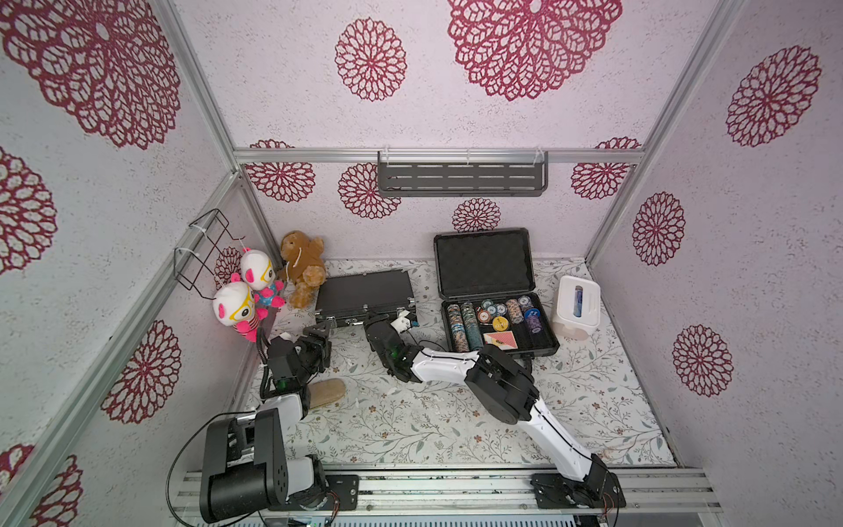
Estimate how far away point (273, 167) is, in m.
0.989
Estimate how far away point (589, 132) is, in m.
0.919
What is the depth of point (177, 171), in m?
0.754
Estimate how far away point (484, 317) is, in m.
1.044
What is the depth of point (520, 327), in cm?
103.8
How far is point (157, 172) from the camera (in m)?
0.697
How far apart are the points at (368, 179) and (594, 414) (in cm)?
94.1
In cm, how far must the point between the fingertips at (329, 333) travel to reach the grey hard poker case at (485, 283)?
52.3
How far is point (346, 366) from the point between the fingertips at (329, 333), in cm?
12.7
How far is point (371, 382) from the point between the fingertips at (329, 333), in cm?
18.5
